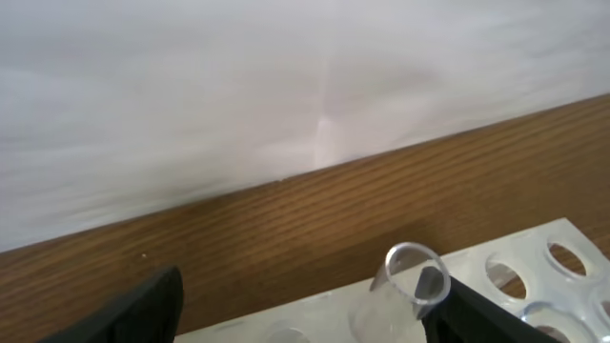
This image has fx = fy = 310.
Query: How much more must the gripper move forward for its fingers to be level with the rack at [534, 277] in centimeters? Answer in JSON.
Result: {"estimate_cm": 9.4}
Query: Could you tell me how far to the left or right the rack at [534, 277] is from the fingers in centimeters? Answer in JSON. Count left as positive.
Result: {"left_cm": -16.4}
